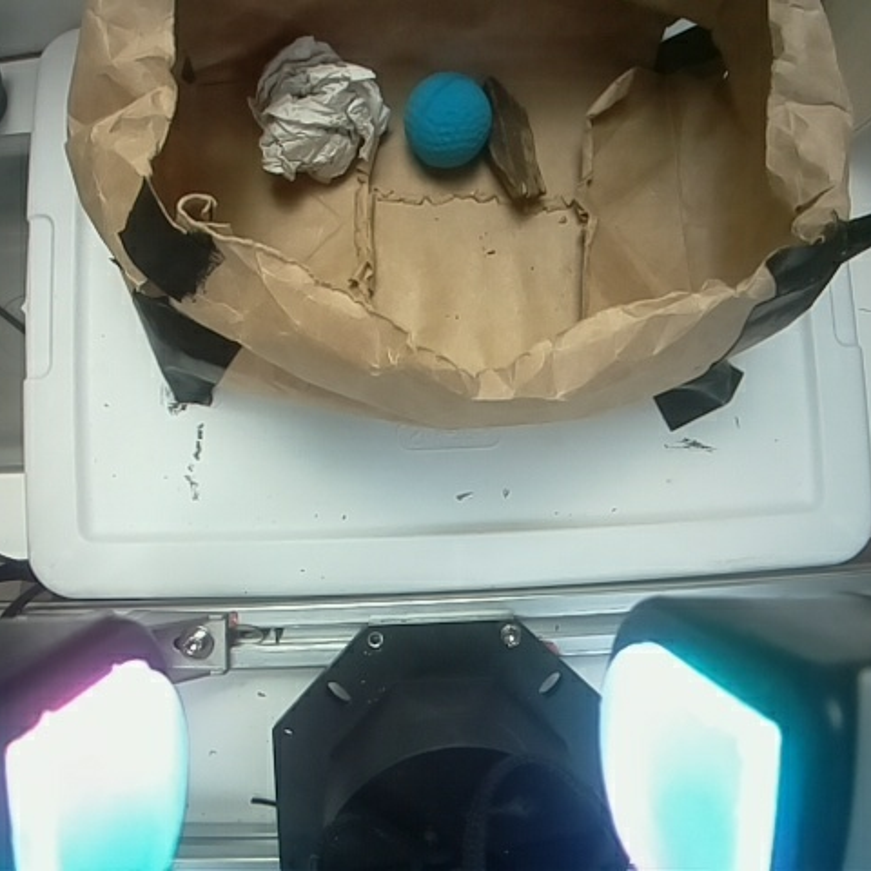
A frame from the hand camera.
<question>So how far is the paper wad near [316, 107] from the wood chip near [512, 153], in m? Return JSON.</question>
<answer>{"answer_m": 0.094}</answer>
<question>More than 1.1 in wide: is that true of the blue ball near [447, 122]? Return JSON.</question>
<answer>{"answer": true}</answer>
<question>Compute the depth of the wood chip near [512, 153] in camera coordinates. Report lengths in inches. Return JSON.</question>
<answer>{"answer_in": 11.0}</answer>
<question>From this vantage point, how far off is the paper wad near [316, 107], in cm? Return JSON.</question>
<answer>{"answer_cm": 25.8}</answer>
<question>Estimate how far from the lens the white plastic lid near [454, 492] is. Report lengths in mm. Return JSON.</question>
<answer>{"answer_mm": 289}</answer>
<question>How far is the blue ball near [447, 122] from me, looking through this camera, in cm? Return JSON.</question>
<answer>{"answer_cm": 26.3}</answer>
